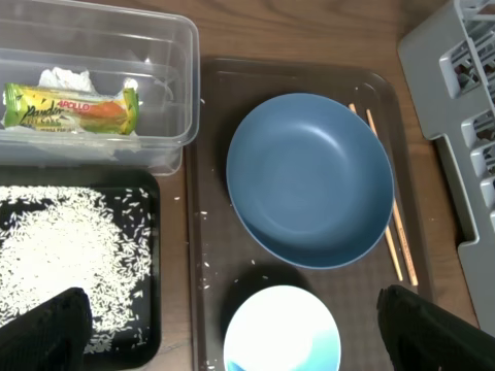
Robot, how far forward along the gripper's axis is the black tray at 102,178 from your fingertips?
roughly 9.9in

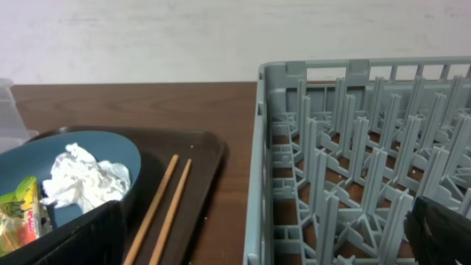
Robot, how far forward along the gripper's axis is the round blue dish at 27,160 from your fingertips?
roughly 8.8in

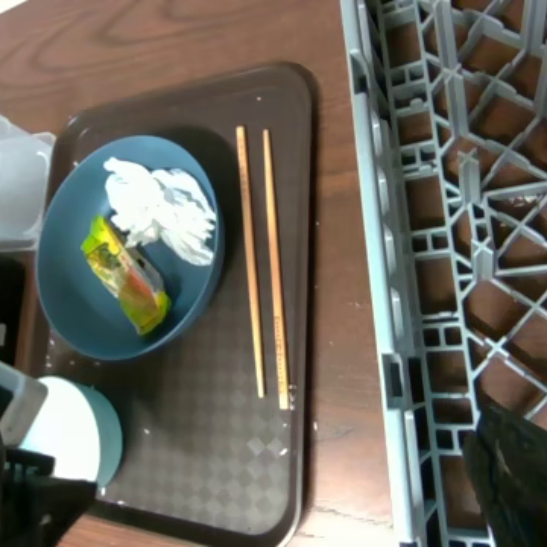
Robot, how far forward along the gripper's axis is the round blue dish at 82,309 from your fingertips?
roughly 13.6in

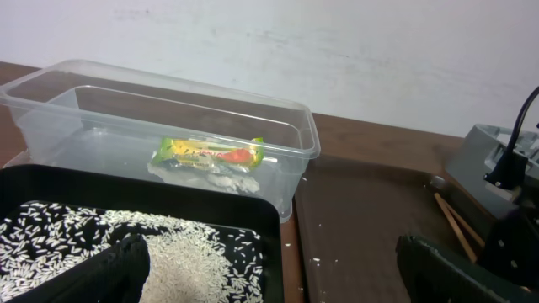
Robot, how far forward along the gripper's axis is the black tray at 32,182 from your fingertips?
roughly 6.2in

